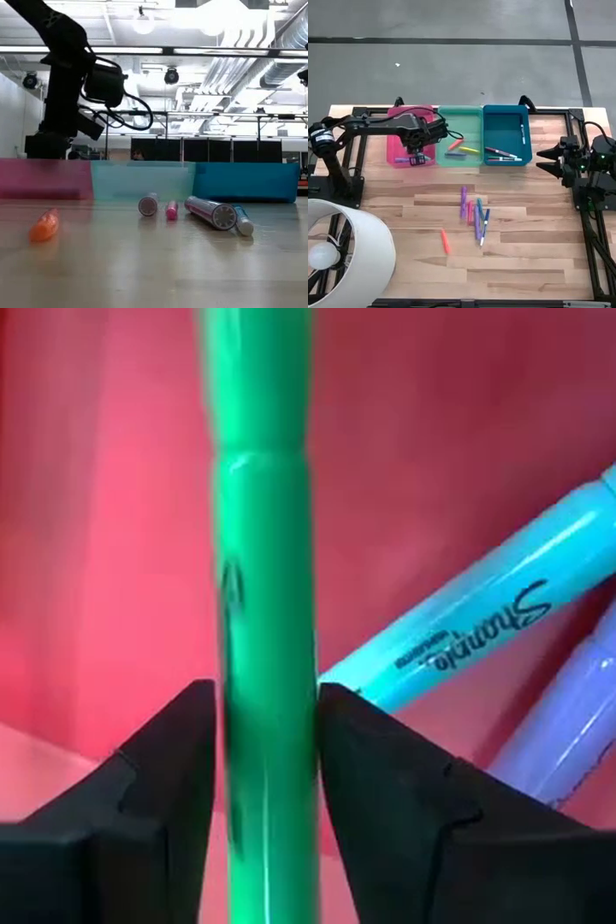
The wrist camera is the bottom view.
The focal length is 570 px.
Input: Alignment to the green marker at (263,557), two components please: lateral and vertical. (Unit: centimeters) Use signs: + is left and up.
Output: [0.4, 3.3]
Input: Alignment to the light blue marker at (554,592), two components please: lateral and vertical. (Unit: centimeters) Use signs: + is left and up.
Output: [-5.3, 2.2]
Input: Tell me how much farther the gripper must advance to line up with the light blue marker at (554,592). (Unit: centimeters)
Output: 0.7
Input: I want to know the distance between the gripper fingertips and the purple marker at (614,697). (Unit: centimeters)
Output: 7.3
